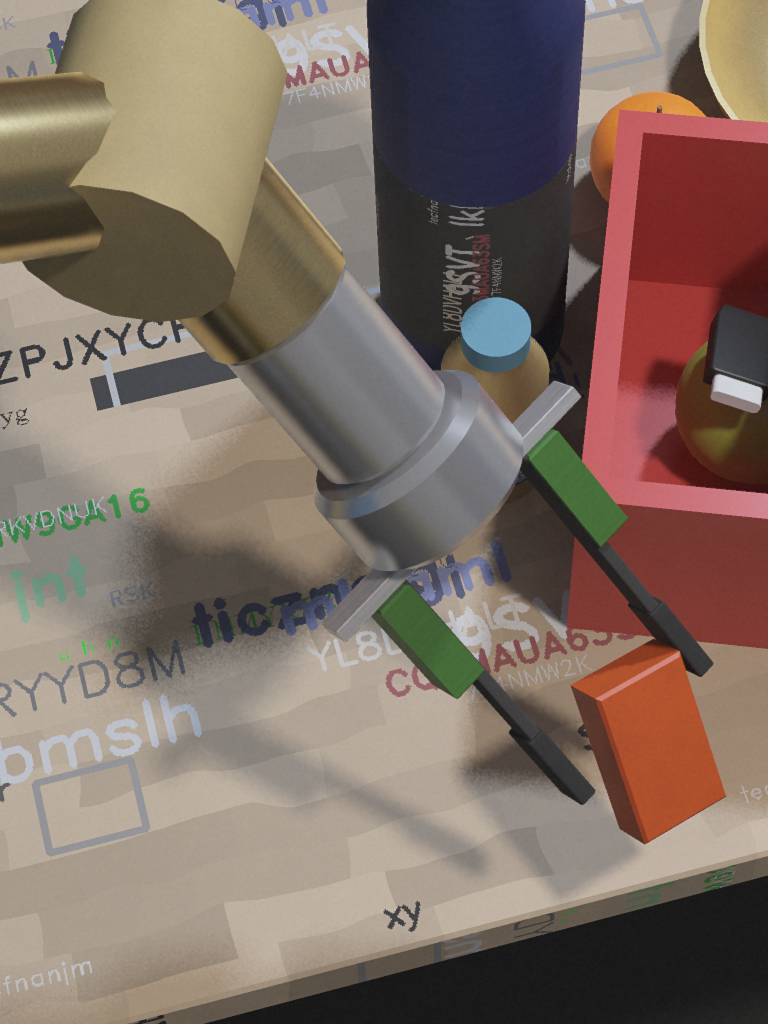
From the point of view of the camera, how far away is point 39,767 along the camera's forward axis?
1099 mm

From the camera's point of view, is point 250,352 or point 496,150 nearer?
point 250,352

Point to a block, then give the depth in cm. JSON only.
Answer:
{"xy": [648, 740], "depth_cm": 95.8}

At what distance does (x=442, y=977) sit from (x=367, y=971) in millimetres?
713

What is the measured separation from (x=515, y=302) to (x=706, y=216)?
107 mm

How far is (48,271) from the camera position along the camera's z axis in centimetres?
83.0

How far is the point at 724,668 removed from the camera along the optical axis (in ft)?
3.652

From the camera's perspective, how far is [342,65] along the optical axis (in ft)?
4.201

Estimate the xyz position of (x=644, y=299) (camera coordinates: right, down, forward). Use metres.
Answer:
(0.126, -0.103, 1.204)

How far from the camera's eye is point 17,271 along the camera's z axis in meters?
1.225

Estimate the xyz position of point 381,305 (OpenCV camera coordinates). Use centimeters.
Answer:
(-0.1, -9.8, 118.4)

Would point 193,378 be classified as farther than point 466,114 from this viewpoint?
Yes

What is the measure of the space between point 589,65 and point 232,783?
0.429m

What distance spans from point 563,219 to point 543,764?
0.883ft

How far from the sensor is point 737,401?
107.1cm

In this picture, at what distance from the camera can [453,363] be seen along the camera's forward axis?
108.5cm

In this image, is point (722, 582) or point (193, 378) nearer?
point (722, 582)

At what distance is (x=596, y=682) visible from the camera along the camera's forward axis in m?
0.956
